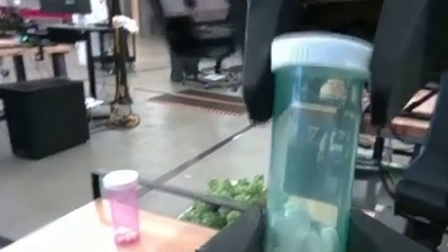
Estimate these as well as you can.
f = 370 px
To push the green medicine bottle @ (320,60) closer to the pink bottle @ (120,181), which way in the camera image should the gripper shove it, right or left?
Left

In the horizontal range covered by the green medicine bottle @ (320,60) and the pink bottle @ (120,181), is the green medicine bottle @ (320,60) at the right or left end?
Right

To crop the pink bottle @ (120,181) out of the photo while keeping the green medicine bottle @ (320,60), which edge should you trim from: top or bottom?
Bottom

